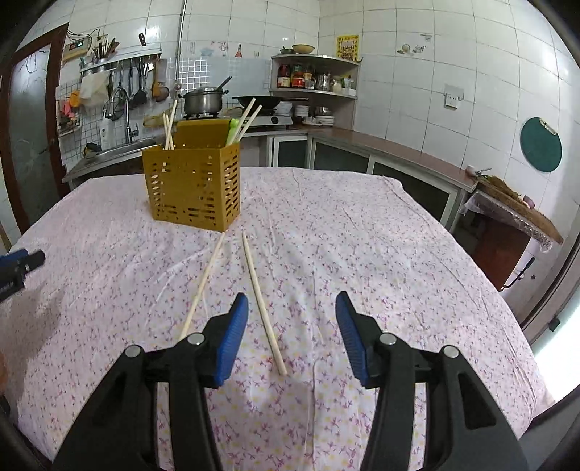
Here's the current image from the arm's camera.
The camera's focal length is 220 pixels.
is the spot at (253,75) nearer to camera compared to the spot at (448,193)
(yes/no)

No

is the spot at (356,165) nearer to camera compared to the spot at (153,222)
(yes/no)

No

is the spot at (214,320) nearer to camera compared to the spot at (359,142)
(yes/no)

Yes

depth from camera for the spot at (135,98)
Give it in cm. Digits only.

92.8

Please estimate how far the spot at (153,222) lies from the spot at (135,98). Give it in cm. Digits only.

126.8

